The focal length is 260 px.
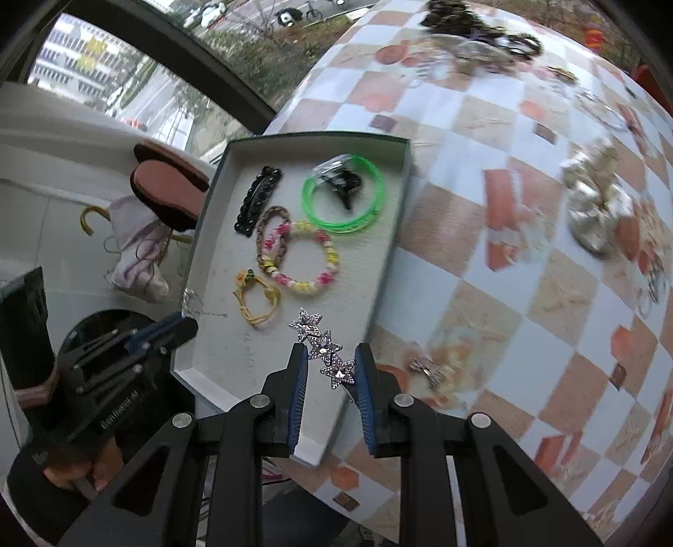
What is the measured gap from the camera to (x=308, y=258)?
23.8 cm

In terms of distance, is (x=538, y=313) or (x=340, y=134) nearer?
(x=538, y=313)

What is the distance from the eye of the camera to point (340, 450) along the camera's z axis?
8.41 inches

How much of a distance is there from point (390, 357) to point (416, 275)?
0.071 meters

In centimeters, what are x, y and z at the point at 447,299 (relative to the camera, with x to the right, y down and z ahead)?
(9.4, 1.0, 19.3)

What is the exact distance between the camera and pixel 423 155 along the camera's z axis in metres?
0.209

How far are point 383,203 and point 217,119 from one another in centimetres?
231.4

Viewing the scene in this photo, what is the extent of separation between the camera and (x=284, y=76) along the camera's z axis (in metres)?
1.410

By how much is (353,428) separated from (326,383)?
0.050 m

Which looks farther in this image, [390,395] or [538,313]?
[538,313]

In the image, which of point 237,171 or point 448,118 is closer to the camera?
point 448,118

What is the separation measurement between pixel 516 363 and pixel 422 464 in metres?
0.175

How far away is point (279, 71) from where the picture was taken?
4.736 ft

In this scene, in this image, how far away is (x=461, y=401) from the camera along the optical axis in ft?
0.585

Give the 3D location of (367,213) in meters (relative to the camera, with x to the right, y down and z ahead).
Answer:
(0.031, -0.062, 0.210)

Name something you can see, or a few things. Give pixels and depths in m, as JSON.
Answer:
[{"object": "star clip", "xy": [322, 347], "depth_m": 0.124}, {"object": "brown stool", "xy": [168, 185], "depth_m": 0.436}]

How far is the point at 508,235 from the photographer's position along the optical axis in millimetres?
175

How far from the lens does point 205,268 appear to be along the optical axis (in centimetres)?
28.4
